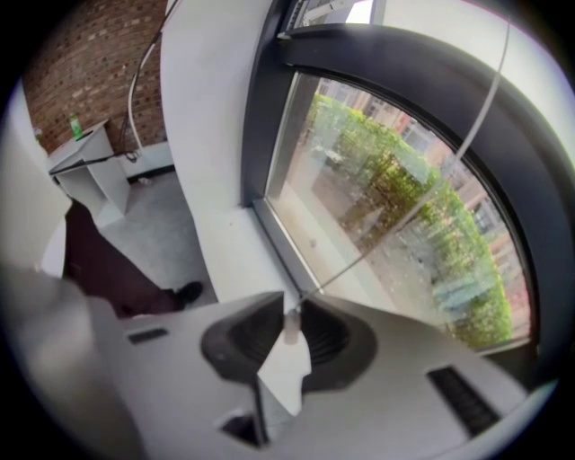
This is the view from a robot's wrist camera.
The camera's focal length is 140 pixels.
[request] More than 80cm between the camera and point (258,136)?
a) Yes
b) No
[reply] b
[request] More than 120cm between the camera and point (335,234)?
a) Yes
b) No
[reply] b
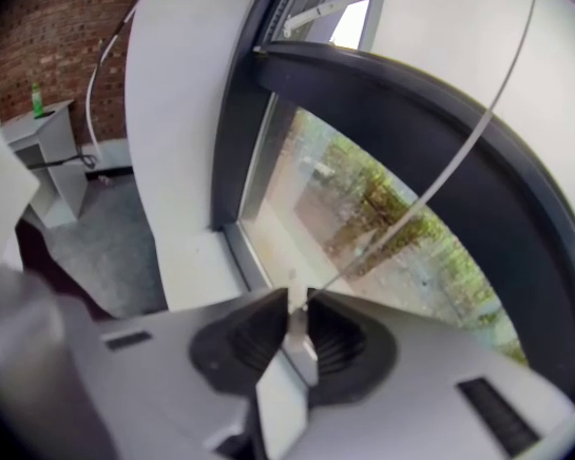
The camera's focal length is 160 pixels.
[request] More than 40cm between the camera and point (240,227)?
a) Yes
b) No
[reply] a
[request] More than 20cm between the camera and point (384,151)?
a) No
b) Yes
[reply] a
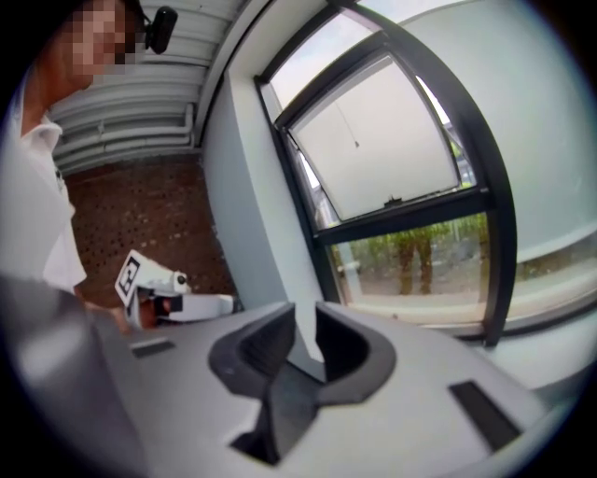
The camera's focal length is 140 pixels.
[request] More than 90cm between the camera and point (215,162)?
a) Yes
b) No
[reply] a
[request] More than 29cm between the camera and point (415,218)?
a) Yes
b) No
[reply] a
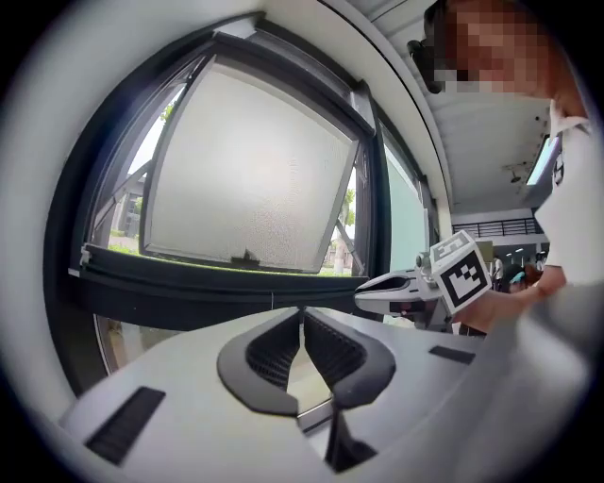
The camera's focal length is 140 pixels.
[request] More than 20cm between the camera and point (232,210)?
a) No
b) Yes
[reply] b
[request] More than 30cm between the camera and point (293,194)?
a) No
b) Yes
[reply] b
